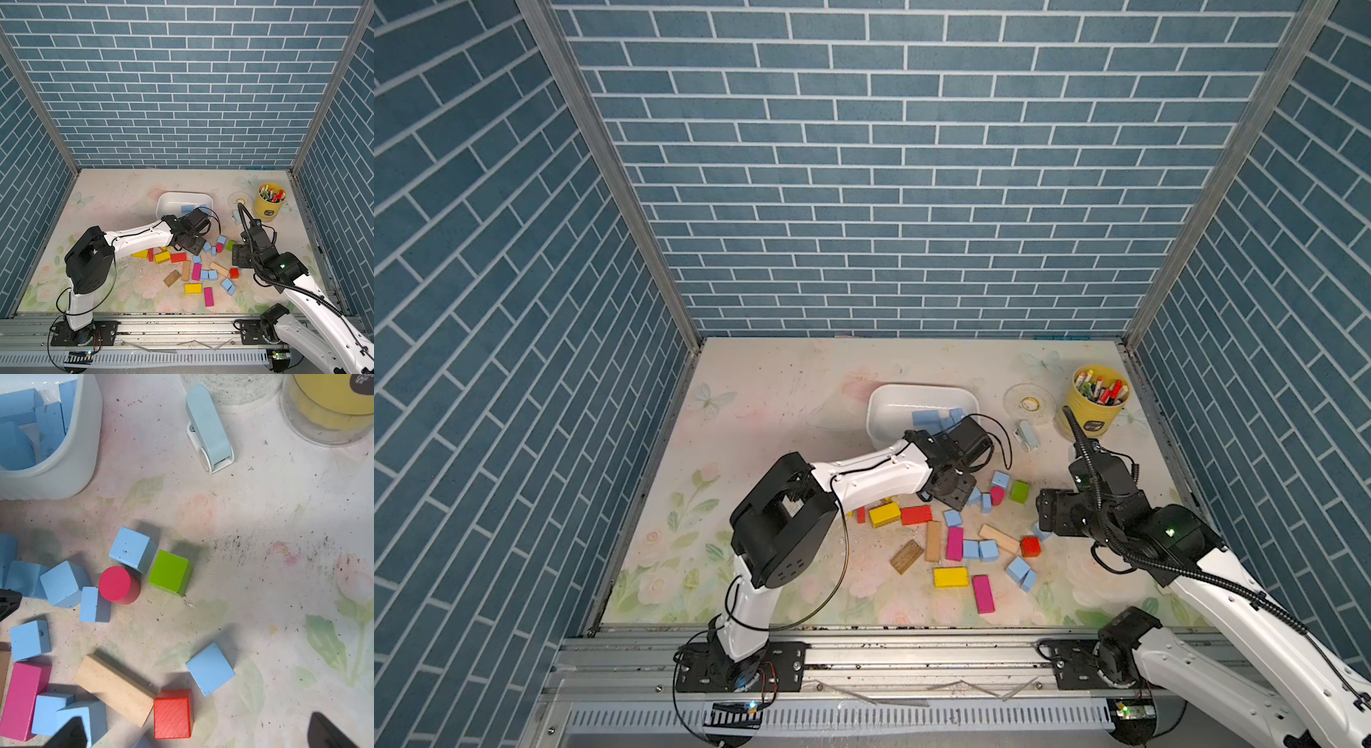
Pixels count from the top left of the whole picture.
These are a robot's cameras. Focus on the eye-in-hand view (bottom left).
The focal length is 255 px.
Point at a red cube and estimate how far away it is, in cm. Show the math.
Location: (173, 713)
Opposite edges: (153, 715), (192, 713)
Apparent size = √((192 − 153)² + (715 − 713)²) = 39 px
Real size ≈ 3.2 cm
Depth = focal length × real size / apparent size = 255 × 3.2 / 39 = 20.9 cm
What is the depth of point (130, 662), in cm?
24.5
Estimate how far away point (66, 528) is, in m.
0.276
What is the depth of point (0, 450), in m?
0.262
